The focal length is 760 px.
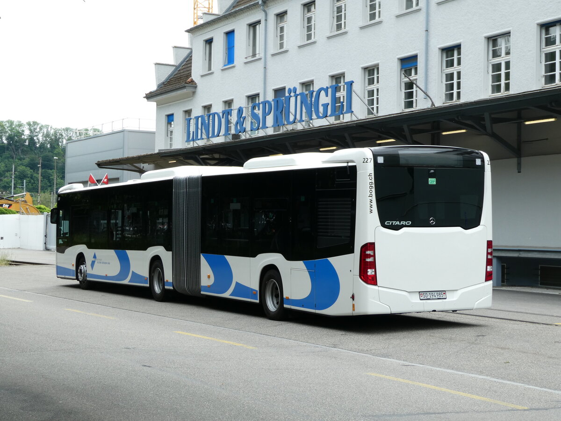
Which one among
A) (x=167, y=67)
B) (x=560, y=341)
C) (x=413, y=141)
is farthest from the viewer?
(x=167, y=67)

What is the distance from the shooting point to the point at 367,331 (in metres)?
12.0

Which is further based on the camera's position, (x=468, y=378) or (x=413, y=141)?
(x=413, y=141)

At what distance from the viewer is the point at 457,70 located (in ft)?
76.0

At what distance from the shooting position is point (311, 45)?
29188 millimetres

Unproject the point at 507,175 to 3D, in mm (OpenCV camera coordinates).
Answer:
(6412, -986, 21453)

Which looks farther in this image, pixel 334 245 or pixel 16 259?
pixel 16 259

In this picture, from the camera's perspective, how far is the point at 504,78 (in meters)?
21.7

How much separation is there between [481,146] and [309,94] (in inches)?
273

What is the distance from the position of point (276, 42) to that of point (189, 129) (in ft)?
18.3

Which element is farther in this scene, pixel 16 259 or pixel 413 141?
pixel 16 259

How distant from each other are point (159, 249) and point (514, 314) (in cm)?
779

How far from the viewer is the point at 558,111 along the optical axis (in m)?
17.8

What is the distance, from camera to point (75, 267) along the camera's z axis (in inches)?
843

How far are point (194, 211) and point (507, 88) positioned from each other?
10649 mm

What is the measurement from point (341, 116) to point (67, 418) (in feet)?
73.4

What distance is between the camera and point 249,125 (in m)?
32.0

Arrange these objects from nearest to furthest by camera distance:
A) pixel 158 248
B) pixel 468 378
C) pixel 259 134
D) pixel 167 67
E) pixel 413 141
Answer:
pixel 468 378 → pixel 158 248 → pixel 413 141 → pixel 259 134 → pixel 167 67

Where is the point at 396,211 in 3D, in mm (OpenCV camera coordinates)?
(1774, 18, 11570)

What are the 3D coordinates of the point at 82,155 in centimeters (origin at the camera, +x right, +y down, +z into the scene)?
(-1228, -341, 4700)

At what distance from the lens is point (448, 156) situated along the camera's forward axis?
39.2ft

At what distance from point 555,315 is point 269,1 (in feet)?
69.1

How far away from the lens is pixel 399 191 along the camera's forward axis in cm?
1159
